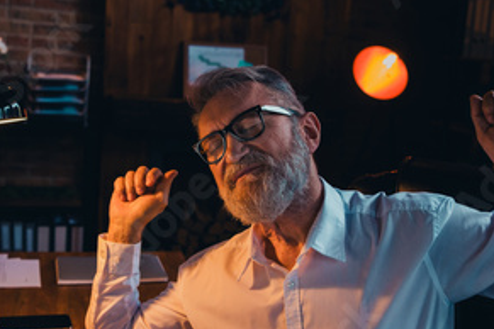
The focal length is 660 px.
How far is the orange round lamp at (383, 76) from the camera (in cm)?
254.1
